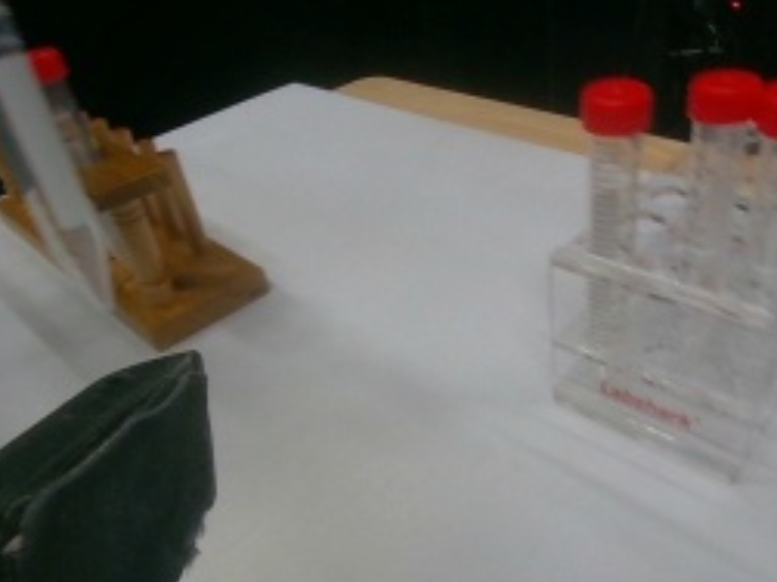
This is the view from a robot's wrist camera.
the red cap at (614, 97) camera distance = 7.9in
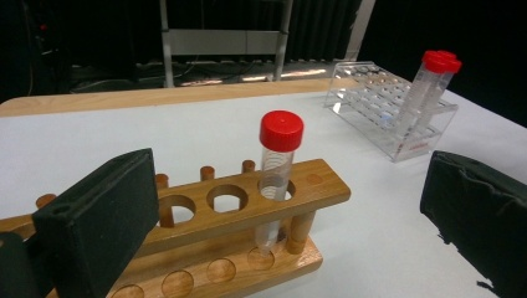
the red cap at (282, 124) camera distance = 5.0in
